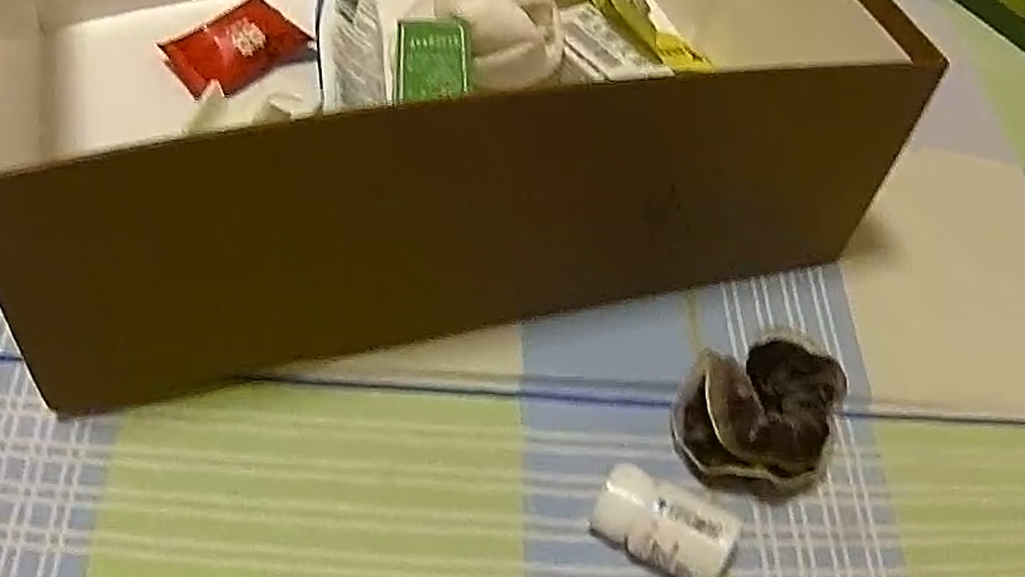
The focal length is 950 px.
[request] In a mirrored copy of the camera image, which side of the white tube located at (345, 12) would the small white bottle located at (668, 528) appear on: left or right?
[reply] left
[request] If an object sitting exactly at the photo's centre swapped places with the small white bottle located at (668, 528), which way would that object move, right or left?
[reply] right
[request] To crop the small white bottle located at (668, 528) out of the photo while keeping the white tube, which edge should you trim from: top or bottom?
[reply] bottom
